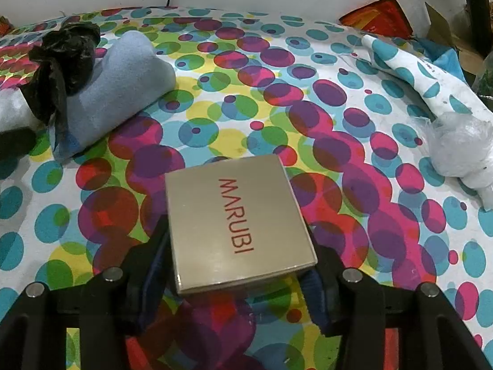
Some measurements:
Question: How wide do my fingers need to spread to hold the tan MARUBI box @ (236, 224)?
Answer: 43 mm

Question: Who is nearer to the camera, the polka-dot cloth @ (328, 97) or the tan MARUBI box @ (236, 224)?
Answer: The tan MARUBI box

